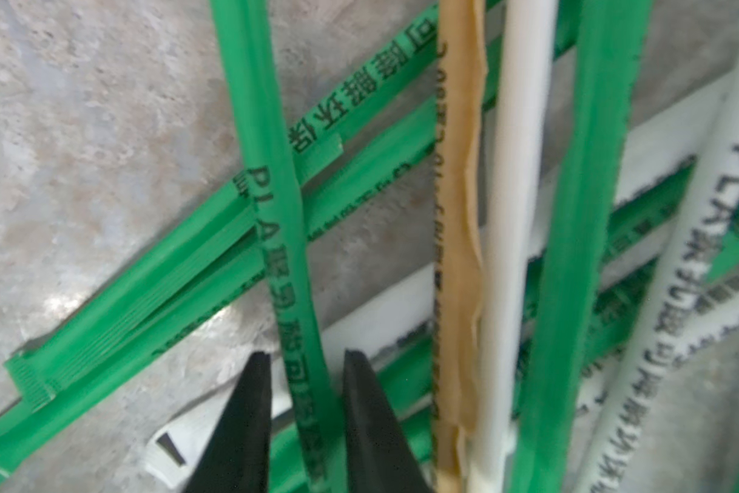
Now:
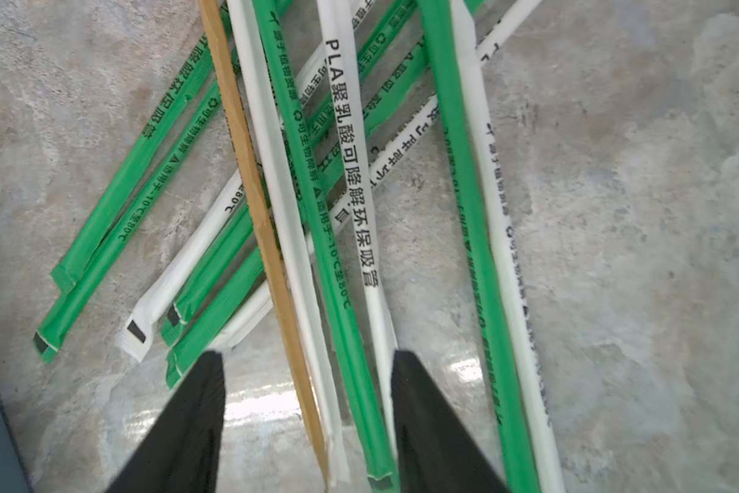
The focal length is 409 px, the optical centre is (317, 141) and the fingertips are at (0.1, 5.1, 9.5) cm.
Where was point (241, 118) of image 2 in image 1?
[465, 228]
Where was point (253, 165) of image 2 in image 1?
[466, 311]
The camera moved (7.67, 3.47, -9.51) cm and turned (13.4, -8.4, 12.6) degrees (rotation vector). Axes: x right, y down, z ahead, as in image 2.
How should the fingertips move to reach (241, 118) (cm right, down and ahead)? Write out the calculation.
Match in image 1: (465, 228)
Lens distortion: small
Corrected for the turn = (465, 228) rotated by (-13.4, 8.4, -12.6) degrees = (581, 297)
Shift in x = 581 - 241 = 340 px
Pixels from centre = 581 - 317 = 264 px
Depth = (focal length · move right - pixels from centre · move ahead) / shift = (409 · 7.67 - 264 · (-9.51)) / 340 = (3137.03 - (-2510.64)) / 340 = 5647.67 / 340 = 16.6 cm
Right of the camera = (x - centre x) · depth / focal length = (241 - 317) · 16.6 / 409 = -3.1 cm
Down from the camera = (y - centre y) · depth / focal length = (118 - 141) · 16.6 / 409 = -0.9 cm
Offset = (right, down, depth) - fingertips = (-3.1, -0.9, 16.6) - (0.1, 5.1, 9.5) = (-3.2, -6.0, 7.1) cm
Would closing now pinch that exact spot? no
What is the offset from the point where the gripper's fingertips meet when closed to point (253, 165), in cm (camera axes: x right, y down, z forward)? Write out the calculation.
Match in image 1: (466, 311)
Lens distortion: small
Corrected for the turn = (466, 311) rotated by (-13.4, 8.4, -12.6) degrees = (619, 403)
Shift in x = 619 - 253 = 366 px
Pixels from centre = 619 - 317 = 302 px
Depth = (focal length · move right - pixels from centre · move ahead) / shift = (409 · 7.67 - 302 · (-9.51)) / 366 = (3137.03 - (-2872.02)) / 366 = 6009.05 / 366 = 16.4 cm
Right of the camera = (x - centre x) · depth / focal length = (253 - 317) · 16.4 / 409 = -2.6 cm
Down from the camera = (y - centre y) · depth / focal length = (165 - 141) · 16.4 / 409 = 1.0 cm
Offset = (right, down, depth) - fingertips = (-2.6, 1.0, 16.4) - (0.1, 5.1, 9.5) = (-2.7, -4.1, 6.9) cm
Would closing now pinch that exact spot? no
